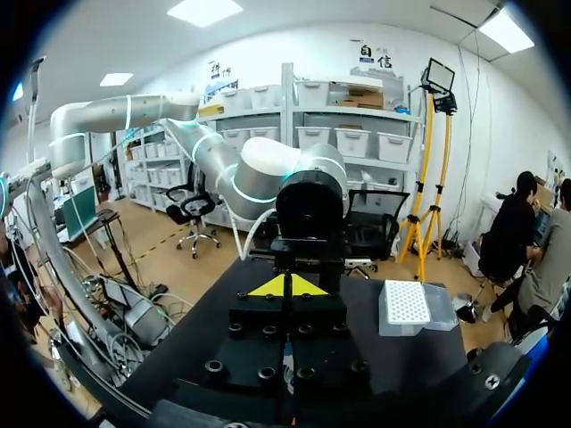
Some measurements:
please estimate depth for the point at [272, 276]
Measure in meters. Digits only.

0.51

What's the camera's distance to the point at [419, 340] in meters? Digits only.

0.27

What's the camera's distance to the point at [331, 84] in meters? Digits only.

1.35

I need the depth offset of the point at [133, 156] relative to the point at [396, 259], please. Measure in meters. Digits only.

0.96

